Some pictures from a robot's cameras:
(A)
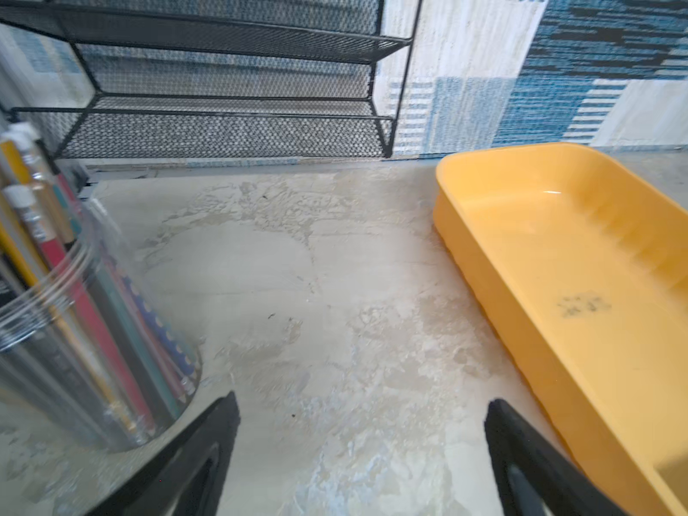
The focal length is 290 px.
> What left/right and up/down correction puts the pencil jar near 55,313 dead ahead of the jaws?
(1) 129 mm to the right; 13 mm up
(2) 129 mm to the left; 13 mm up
2
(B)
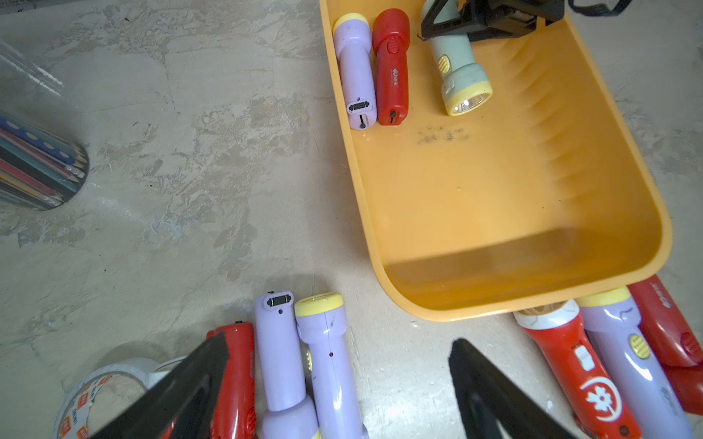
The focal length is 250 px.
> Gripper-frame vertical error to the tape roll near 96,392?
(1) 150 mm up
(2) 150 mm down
2
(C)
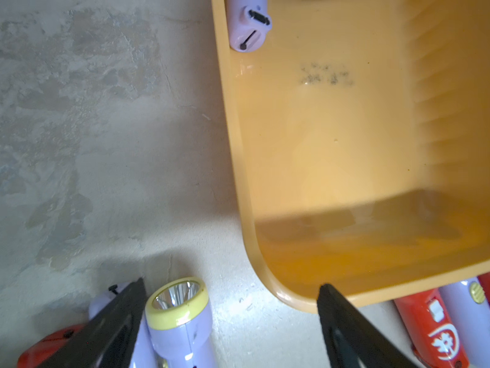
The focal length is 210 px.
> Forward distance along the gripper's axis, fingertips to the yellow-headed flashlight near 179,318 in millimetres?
17 mm
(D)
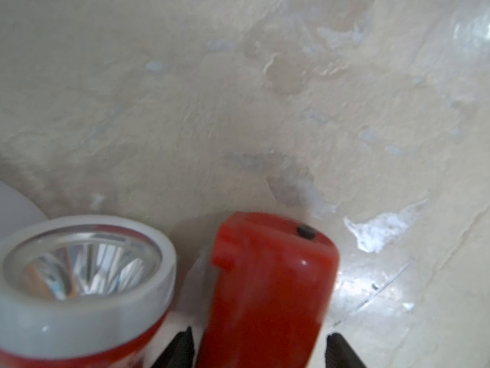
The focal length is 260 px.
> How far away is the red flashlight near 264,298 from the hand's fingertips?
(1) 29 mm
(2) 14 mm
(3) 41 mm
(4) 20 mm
3
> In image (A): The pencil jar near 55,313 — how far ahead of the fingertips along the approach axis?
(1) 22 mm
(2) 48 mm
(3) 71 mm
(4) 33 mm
4
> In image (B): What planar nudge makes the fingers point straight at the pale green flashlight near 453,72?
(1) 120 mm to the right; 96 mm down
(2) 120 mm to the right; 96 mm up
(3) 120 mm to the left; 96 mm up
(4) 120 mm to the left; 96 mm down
2
